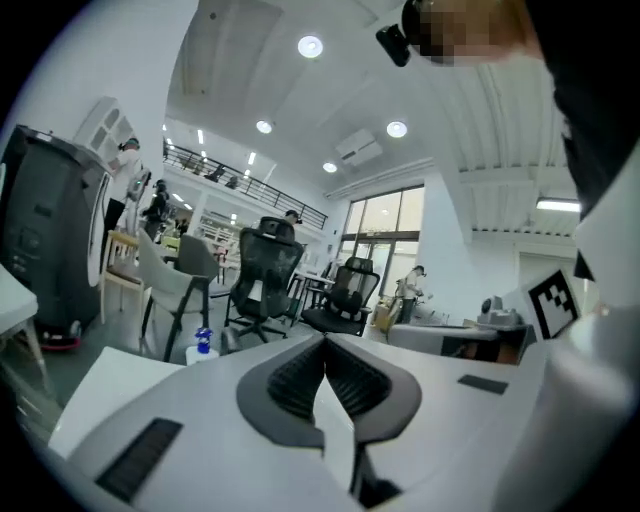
(1) please estimate depth for the point at (240, 206)
(in feet) Tell me briefly.
Solution: 16.1 ft, roughly.
(2) The point at (458, 243) is how far from the point at (214, 187) in feet? Tell me briefly.
Solution: 23.8 ft
(3) In this picture, how far from the camera is the point at (291, 184) in feet? Tell me briefly.
Solution: 20.0 ft from the camera.
(4) The point at (446, 164) is how far from the point at (442, 237) in feet? Tell me briefly.
Solution: approx 7.4 ft
(5) Compute the depth of the point at (458, 243) in camera coordinates. (in feet) Tell me briefly.
Solution: 8.6 ft, roughly.
